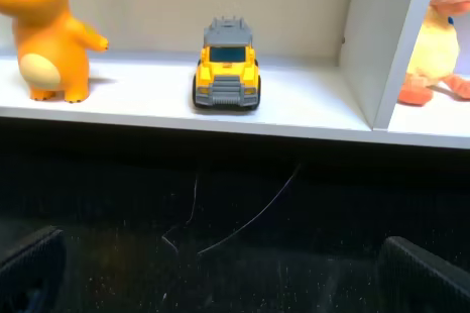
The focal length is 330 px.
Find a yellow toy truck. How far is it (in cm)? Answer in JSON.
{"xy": [226, 86], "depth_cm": 27.8}
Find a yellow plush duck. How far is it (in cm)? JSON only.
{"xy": [435, 57], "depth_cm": 31.8}
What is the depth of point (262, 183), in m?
0.362
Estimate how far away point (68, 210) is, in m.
0.332
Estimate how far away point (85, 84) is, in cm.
33.6
